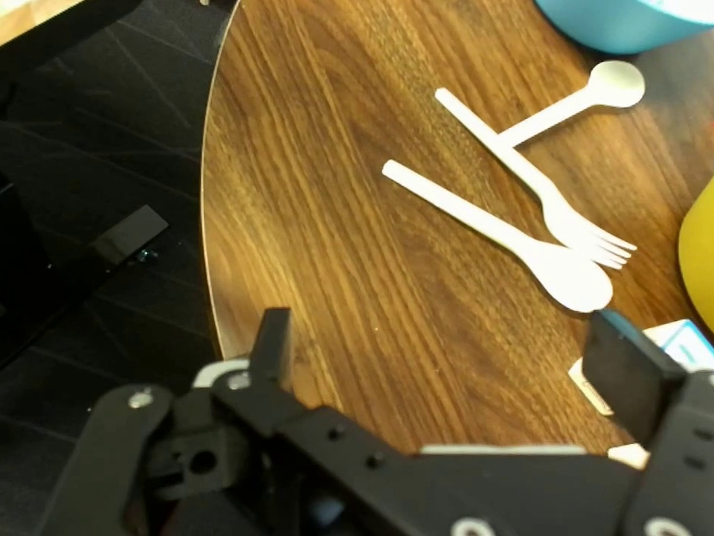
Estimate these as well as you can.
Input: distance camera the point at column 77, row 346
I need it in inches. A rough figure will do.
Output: Its depth is about 45 in.
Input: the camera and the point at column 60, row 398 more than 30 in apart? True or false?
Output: True
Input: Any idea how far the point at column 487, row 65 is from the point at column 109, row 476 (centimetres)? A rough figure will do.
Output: Looks like 35 cm.
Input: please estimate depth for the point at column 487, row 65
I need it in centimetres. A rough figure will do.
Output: That's 37 cm.
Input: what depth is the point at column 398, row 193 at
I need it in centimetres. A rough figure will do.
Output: I'd say 31 cm.
